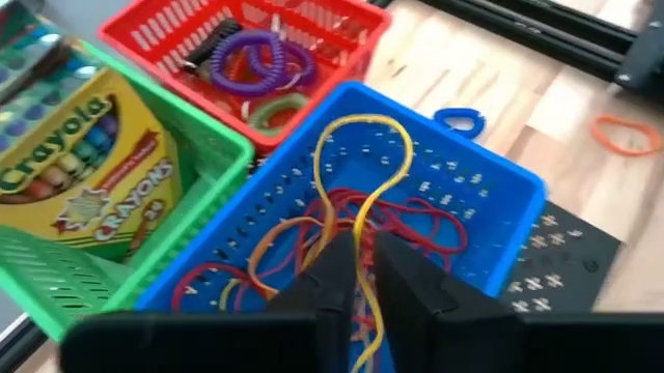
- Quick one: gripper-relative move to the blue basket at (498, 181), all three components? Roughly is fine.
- 7 cm to the right, 0 cm up, 6 cm forward.
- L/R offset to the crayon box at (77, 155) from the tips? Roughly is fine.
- 12 cm to the left.
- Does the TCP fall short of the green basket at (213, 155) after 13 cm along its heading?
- No.
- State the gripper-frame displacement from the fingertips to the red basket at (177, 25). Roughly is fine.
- 12 cm to the left, 9 cm up, 17 cm forward.
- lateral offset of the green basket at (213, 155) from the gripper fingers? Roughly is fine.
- 8 cm to the left.
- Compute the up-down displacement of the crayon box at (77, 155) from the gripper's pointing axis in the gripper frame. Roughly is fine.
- 2 cm up.
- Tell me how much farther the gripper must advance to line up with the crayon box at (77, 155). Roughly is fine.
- About 4 cm.
